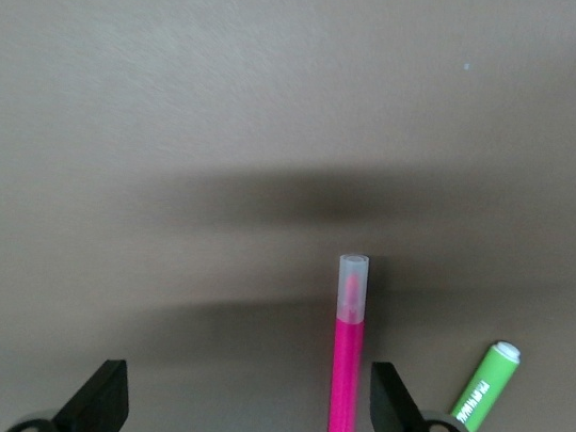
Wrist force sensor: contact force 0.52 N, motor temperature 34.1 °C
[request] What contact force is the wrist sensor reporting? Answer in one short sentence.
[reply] The wrist sensor reports a contact force of 0.52 N.
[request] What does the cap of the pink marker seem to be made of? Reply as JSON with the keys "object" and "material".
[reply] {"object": "cap of the pink marker", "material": "translucent plastic"}
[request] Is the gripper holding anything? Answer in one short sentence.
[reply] The gripper's fingers are apart and don't seem to be holding anything.
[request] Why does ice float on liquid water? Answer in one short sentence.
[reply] Ice floats because it is less dense than liquid water.
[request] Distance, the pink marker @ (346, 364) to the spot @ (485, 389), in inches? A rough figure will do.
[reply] approx. 3 in
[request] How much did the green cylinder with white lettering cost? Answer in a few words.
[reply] Can't tell from the photo.
